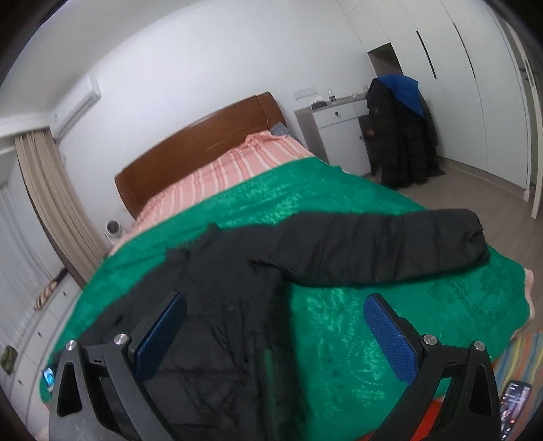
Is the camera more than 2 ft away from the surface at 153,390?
no
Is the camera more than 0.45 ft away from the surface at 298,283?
yes
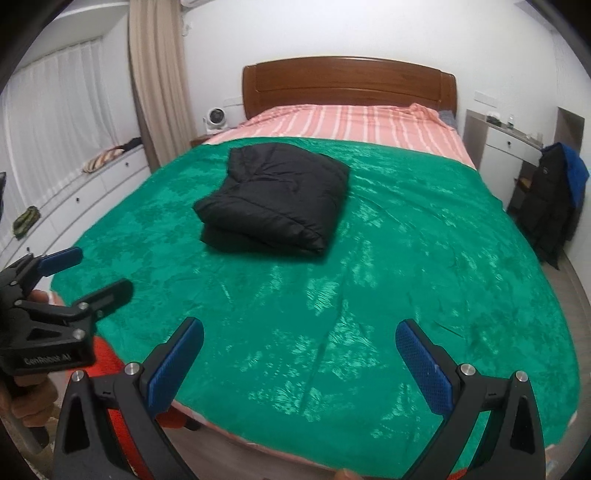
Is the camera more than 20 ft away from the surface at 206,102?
no
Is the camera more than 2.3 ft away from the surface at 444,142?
yes
